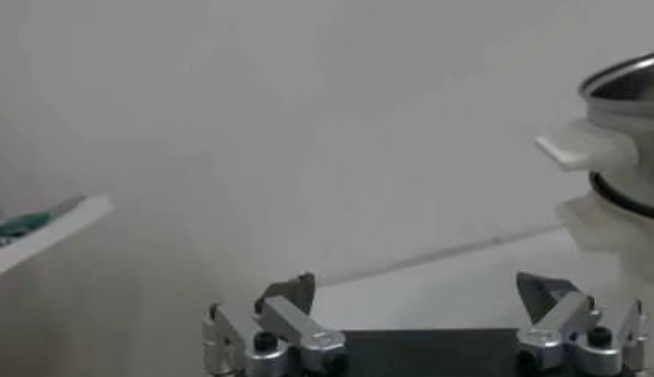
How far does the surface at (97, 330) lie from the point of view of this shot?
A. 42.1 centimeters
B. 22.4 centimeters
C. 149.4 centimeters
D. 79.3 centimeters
D. 79.3 centimeters
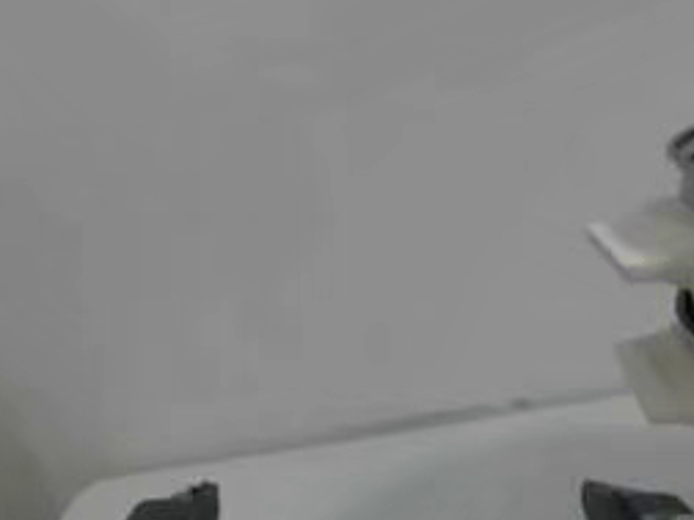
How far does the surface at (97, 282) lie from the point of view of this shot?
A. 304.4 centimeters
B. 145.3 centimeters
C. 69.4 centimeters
C. 69.4 centimeters
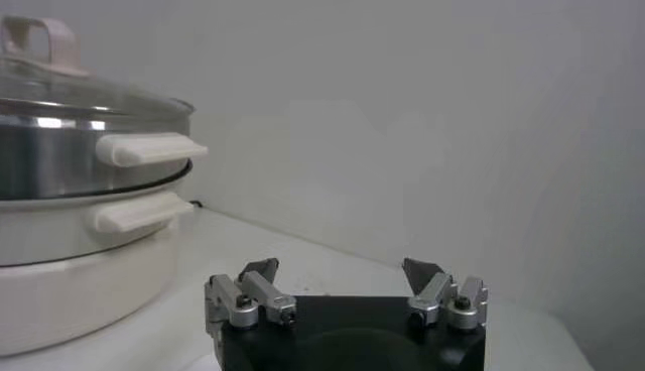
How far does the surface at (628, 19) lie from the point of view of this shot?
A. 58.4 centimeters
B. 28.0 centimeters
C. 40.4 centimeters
C. 40.4 centimeters
